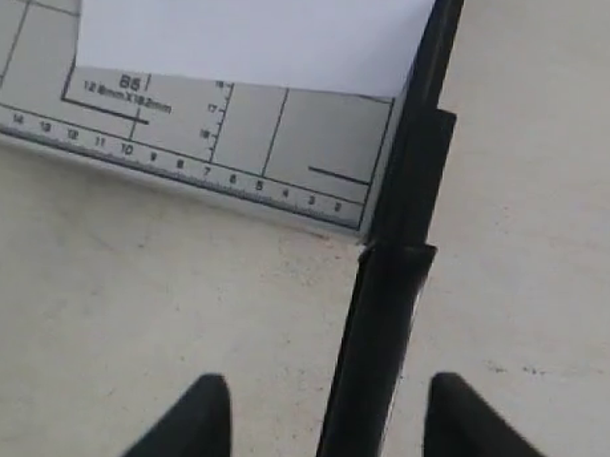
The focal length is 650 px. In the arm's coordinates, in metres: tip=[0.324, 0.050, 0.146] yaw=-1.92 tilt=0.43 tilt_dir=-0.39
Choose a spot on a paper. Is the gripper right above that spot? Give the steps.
Paper: at (310, 21)
Spot straight below the gripper: (315, 347)
Error right in the picture ≈ -0.005 m
Error up in the picture ≈ 0.126 m
Picture right, in the arm's axes = (cos(yaw), sin(yaw)) = (cos(-1.92), sin(-1.92)) = (-0.342, -0.940)
Picture up, in the arm's axes = (-sin(yaw), cos(yaw)) = (0.940, -0.342)
Move = error right × picture right + error up × picture up = -0.005 × (-0.342, -0.940) + 0.126 × (0.940, -0.342) = (0.120, -0.038) m
Target = tip + move = (0.324, 0.050) + (0.120, -0.038) = (0.444, 0.012) m
Length of the move = √(0.120² + (-0.038)²) = 0.126 m
Lined up (within 0.02 m)? 0.126 ≥ 0.02, so no
